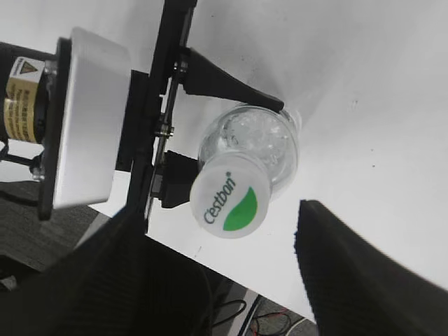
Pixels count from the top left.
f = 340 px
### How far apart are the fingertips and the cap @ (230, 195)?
1.7 centimetres.

